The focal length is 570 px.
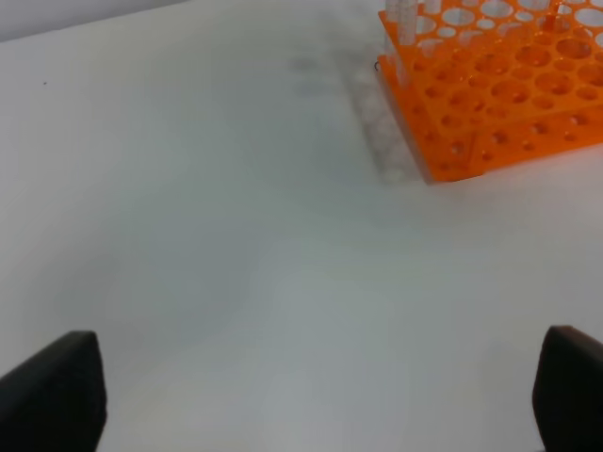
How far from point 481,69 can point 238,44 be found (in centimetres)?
24.4

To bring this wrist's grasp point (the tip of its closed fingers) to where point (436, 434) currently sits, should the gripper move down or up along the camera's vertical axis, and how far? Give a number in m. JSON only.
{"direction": "down", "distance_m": 0.084}

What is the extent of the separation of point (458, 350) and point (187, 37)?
0.42 m

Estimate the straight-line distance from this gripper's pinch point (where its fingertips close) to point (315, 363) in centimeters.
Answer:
23.3

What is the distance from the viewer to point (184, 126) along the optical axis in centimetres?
49.8

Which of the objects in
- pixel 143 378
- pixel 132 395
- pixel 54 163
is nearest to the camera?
pixel 132 395

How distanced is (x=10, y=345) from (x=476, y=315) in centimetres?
29.5

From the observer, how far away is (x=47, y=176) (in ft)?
1.51

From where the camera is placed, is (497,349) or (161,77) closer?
(497,349)

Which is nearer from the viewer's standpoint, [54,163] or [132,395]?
[132,395]

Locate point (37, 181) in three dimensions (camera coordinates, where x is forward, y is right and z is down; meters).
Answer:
(0.458, -0.214, -0.039)

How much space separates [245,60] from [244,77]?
0.03m

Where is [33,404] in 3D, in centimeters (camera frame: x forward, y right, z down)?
(9.1, -4.3, 2.8)

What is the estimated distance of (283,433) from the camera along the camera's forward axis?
0.32 meters

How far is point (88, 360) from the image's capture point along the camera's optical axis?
0.371ft

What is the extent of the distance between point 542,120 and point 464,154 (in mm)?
62

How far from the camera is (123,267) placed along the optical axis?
40.0 centimetres

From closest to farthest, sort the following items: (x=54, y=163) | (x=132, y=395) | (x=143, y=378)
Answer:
(x=132, y=395) → (x=143, y=378) → (x=54, y=163)

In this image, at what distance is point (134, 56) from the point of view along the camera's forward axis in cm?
56.9

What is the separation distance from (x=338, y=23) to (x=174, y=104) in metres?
0.20

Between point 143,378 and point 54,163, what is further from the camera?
point 54,163

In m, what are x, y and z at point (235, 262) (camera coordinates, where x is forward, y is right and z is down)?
(0.401, -0.051, 0.023)

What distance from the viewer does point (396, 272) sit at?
0.39 metres

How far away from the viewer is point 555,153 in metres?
0.45

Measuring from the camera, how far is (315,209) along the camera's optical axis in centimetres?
43.1

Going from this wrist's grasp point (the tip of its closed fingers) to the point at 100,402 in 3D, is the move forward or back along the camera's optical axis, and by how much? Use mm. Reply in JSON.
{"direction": "back", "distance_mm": 25}

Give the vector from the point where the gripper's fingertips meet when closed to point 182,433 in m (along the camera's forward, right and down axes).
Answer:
(0.201, -0.074, 0.085)
